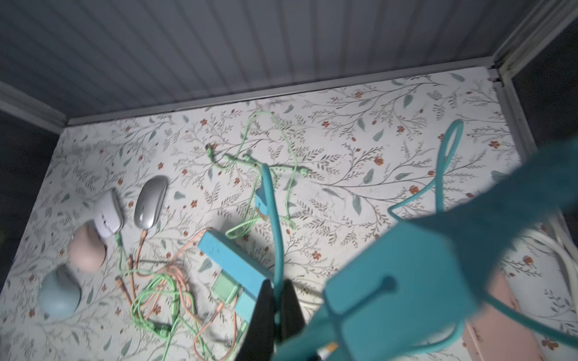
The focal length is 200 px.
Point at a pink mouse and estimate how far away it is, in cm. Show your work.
Position in the image: (87, 251)
Opposite edges: (76, 229), (96, 271)
Apparent span = sqrt((96 - 76)^2 + (271 - 229)^2) = 47 px
Real span ≈ 10.2 cm
Distance from the camera = focal length * real span / apparent span = 200 * 10.2 / 47 = 43.4 cm
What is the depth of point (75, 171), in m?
0.561
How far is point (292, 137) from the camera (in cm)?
44.3
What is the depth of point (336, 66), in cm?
44.2
